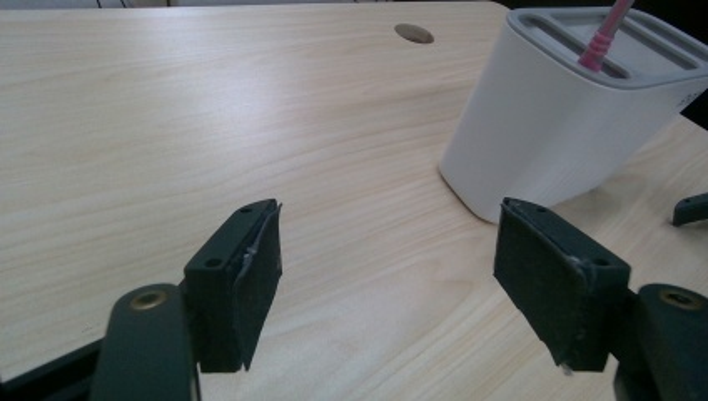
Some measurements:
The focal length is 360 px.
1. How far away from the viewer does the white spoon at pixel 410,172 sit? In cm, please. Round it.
white spoon not visible
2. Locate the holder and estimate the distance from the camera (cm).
551,126, 18 cm
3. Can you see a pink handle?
yes
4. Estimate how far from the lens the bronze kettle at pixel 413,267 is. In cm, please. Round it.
not in the image
